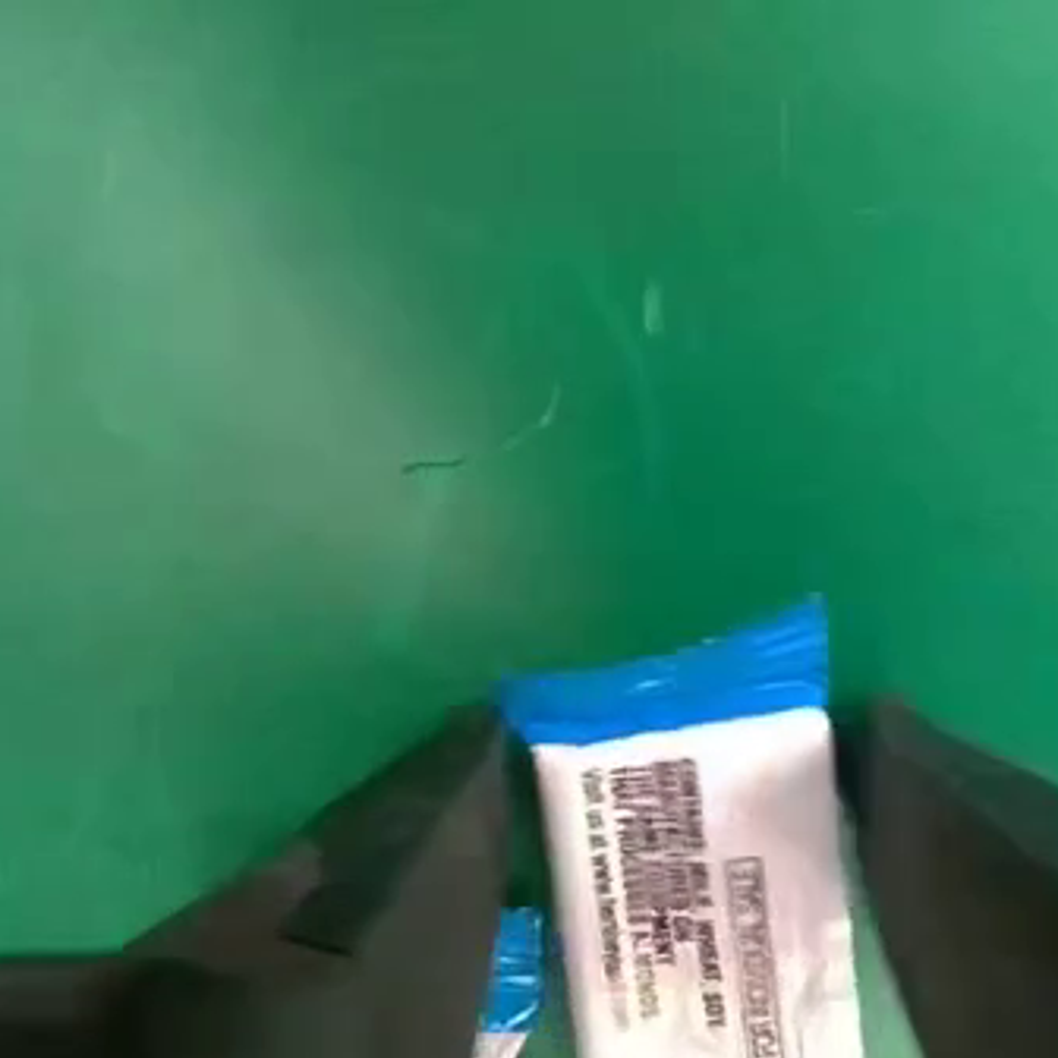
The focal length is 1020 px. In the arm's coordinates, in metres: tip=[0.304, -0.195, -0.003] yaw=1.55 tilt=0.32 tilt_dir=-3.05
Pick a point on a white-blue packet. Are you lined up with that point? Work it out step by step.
White-blue packet: at (700, 851)
Where the gripper would land: (692, 740)
Gap right in the picture ≈ 0.000 m
Gap up in the picture ≈ -0.010 m
Picture right, in the arm's axes = (cos(yaw), sin(yaw)) = (cos(1.55), sin(1.55)) = (0.021, 1.000)
Picture up, in the arm's axes = (-sin(yaw), cos(yaw)) = (-1.000, 0.021)
Move = gap right × picture right + gap up × picture up = 0.000 × (0.021, 1.000) + (-0.010) × (-1.000, 0.021) = (0.010, 0.000) m
New position = tip + move = (0.304, -0.195) + (0.010, 0.000) = (0.314, -0.195) m
Length of the move = √(0.010² + 0.000²) = 0.010 m
Lined up (within 0.02 m)? 0.010 < 0.02, so yes
